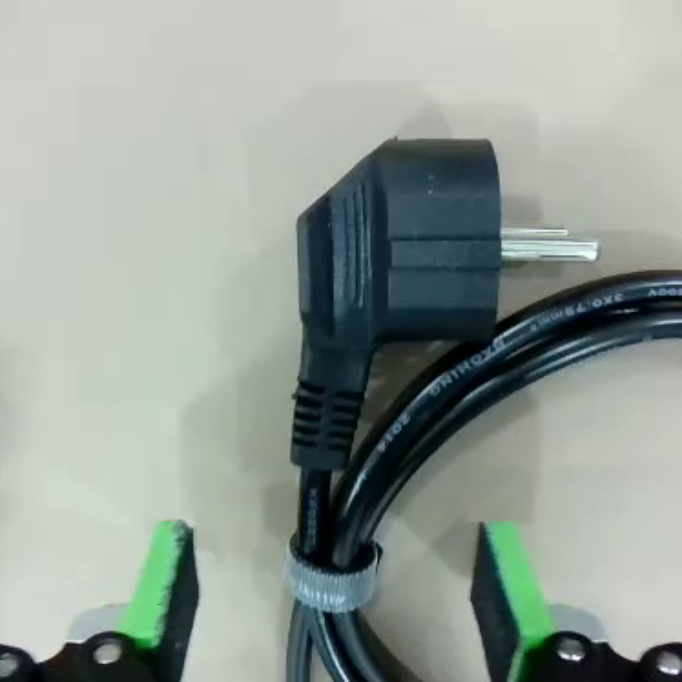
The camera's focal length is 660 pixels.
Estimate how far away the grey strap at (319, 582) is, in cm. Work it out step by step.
Physical size ~ 1.9 cm
Edge pixels: (288, 585), (376, 577)
Size in the image = sqrt((376 - 288)**2 + (585 - 577)**2) = 88 px
Depth = focal length * physical size / size in the image = 660 * 1.9 / 88 = 14.2 cm
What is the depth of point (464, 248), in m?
0.10
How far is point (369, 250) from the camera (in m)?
0.11
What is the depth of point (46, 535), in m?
0.17
